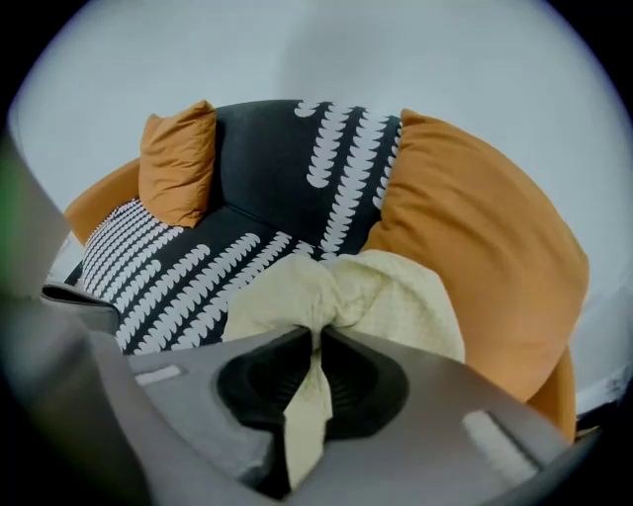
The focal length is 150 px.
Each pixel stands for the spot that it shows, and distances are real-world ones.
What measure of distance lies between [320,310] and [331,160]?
256 mm

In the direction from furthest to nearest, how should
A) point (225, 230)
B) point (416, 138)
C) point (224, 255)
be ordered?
1. point (225, 230)
2. point (224, 255)
3. point (416, 138)

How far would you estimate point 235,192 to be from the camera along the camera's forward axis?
0.387m

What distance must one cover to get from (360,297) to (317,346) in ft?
0.168

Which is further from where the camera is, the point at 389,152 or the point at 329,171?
the point at 329,171

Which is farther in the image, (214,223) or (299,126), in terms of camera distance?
(214,223)

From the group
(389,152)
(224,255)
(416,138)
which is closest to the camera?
(416,138)

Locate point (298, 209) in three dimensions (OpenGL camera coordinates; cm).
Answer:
(-4.7, 10.4, -33.1)

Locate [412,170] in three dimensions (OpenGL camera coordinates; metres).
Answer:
(0.101, 0.090, -0.133)

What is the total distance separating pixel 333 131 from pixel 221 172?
0.349 metres

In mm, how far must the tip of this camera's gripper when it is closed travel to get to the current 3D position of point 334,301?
26

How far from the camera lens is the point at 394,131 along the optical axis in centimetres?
18.8

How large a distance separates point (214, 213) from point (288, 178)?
0.273 meters

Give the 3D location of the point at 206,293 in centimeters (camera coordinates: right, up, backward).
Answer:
(-21.6, -7.4, -24.2)

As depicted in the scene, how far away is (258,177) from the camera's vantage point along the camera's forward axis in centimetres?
32.9

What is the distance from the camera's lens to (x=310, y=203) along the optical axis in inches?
12.18

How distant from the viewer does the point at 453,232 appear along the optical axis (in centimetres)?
10.3

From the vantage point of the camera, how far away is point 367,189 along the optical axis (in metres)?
0.246

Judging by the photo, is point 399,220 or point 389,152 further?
point 389,152

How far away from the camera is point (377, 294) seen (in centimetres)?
12.0

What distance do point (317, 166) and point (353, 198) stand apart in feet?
0.302

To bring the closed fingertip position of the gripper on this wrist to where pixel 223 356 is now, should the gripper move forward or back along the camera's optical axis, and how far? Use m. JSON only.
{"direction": "back", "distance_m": 0.055}

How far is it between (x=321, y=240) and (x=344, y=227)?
6.9 cm

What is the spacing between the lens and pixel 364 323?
0.112 metres

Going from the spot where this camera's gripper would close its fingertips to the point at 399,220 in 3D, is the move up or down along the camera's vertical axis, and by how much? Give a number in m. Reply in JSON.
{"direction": "up", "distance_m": 0.087}

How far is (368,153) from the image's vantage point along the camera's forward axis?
217mm

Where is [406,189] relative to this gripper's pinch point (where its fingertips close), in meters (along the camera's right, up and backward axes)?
(0.099, 0.122, -0.031)
